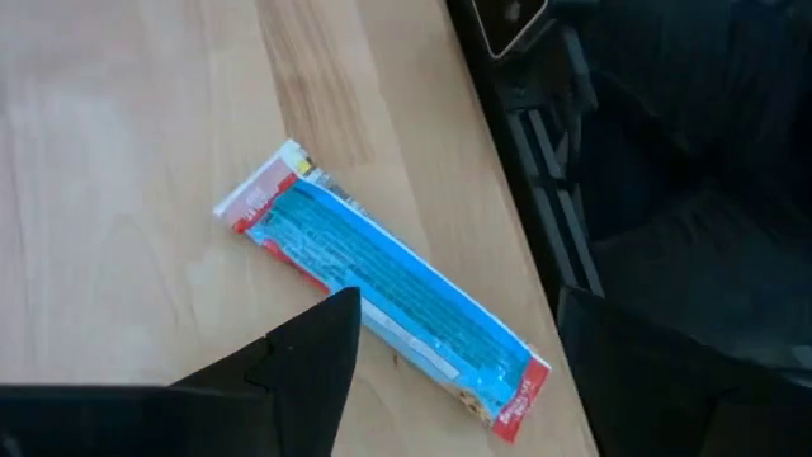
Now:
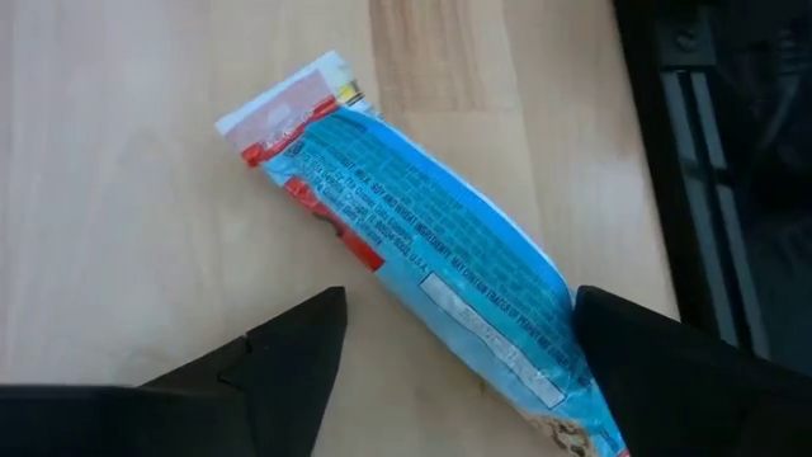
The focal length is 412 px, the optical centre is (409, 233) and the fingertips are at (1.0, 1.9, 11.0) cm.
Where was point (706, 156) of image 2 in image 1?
[546, 171]
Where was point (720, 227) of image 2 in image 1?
[563, 223]
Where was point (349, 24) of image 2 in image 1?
[267, 114]
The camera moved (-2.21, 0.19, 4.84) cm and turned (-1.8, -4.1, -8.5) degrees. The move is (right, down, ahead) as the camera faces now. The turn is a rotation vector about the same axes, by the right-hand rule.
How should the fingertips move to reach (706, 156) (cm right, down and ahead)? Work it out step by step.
Same point in image 1: (546, 171)
Lens distortion: small
Without the rotation = (546, 171) rotated by (1.8, 4.1, 8.5) degrees = (589, 180)
Shift in x = 589 - 706 = -117 px
Pixels from centre = 589 - 409 = 180 px
Depth = (focal length × move right - pixels from centre × move ahead) / shift = (412 × (-2.21) - 180 × 4.84) / (-117) = (-910.52 - 871.2) / (-117) = -1781.72 / (-117) = 15.2 cm
Right of the camera ≈ 11.1 cm
Down from the camera ≈ -2.9 cm
From the fingertips = (right, down, depth) - fingertips = (11.1, -2.9, 15.2) - (1.0, 1.9, 11.0) = (10.1, -4.8, 4.2) cm
Between the fingers? no
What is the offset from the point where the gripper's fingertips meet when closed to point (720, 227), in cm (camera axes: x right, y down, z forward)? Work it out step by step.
Same point in image 1: (563, 223)
Lens distortion: small
Without the rotation = (563, 223) rotated by (1.8, 4.1, 8.5) degrees = (598, 235)
Shift in x = 598 - 720 = -122 px
Pixels from centre = 598 - 409 = 189 px
Depth = (focal length × move right - pixels from centre × move ahead) / shift = (412 × (-2.21) - 189 × 4.84) / (-122) = (-910.52 - 914.76) / (-122) = -1825.28 / (-122) = 15.0 cm
Right of the camera ≈ 11.5 cm
Down from the camera ≈ -0.2 cm
From the fingertips = (right, down, depth) - fingertips = (11.5, -0.2, 15.0) - (1.0, 1.9, 11.0) = (10.5, -2.1, 4.0) cm
Between the fingers? no
